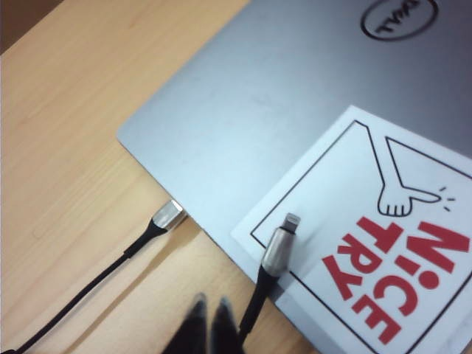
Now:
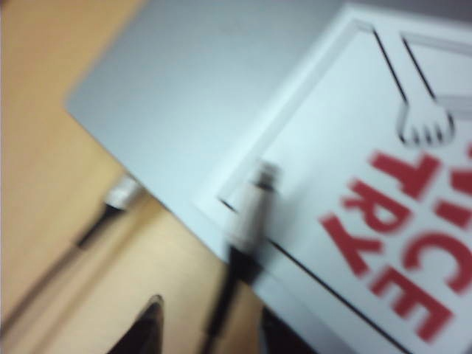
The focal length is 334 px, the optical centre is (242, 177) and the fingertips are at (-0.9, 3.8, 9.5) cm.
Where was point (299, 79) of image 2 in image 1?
[313, 154]
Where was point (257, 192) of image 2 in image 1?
[285, 235]
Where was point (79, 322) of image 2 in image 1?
[121, 317]
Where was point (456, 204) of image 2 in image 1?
[409, 259]
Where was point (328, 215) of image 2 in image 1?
[329, 257]
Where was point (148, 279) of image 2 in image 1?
[181, 287]
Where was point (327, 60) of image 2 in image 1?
[334, 144]
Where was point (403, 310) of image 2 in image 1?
[372, 324]
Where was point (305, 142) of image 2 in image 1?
[315, 202]
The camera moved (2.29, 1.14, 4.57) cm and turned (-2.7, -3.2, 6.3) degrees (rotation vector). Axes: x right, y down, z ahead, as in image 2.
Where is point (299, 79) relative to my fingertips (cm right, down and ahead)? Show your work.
In image 1: (313, 154)
Lens distortion: small
Corrected for the turn = (313, 154) rotated by (2.7, 3.2, -6.3) degrees = (329, 129)
Parallax in y = 129 - 79 = 50 px
Pixels from centre = 129 - 177 = -48 px
Depth = (focal length * move down - pixels from centre * move ahead) / parallax = (334 * 1.14 - (-48) * 4.57) / 50 = (380.76 - (-219.36)) / 50 = 600.12 / 50 = 12.0 cm
Right of the camera = (x - centre x) * depth / focal length = (299 - 242) * 12.0 / 334 = 2.0 cm
Down from the camera = (y - centre y) * depth / focal length = (79 - 177) * 12.0 / 334 = -3.5 cm
Offset = (right, down, depth) - fingertips = (2.0, -3.5, 12.0) - (-0.9, 3.8, 9.5) = (2.9, -7.3, 2.5) cm
Between the fingers? no
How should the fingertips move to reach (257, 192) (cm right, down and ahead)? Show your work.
In image 1: (285, 235)
Lens distortion: small
Corrected for the turn = (285, 235) rotated by (2.7, 3.2, -6.3) degrees = (309, 213)
Parallax in x = 309 - 257 = 52 px
Pixels from centre = 309 - 242 = 67 px
Depth = (focal length * move right - pixels from centre * move ahead) / parallax = (334 * 2.29 - 67 * 4.57) / 52 = (764.86 - 306.19) / 52 = 458.67 / 52 = 8.8 cm
Right of the camera = (x - centre x) * depth / focal length = (257 - 242) * 8.8 / 334 = 0.4 cm
Down from the camera = (y - centre y) * depth / focal length = (192 - 177) * 8.8 / 334 = 0.4 cm
Offset = (right, down, depth) - fingertips = (0.4, 0.4, 8.8) - (-0.9, 3.8, 9.5) = (1.3, -3.4, -0.7) cm
Between the fingers? no
